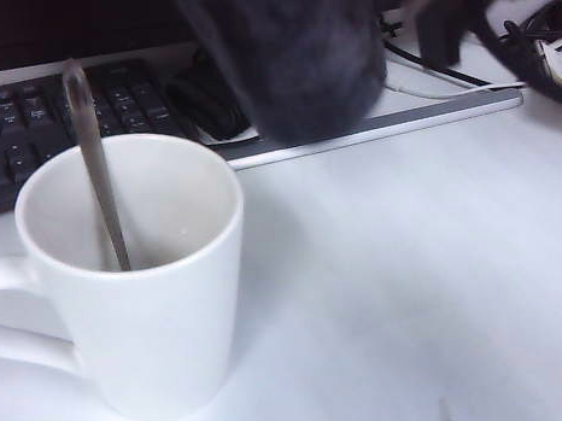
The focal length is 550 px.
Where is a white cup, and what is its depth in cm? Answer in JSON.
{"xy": [150, 327], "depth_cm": 20.9}
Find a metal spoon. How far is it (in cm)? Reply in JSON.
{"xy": [75, 81], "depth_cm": 21.3}
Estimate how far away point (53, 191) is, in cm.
22.7
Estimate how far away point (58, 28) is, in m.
0.346
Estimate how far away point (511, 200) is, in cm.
41.4
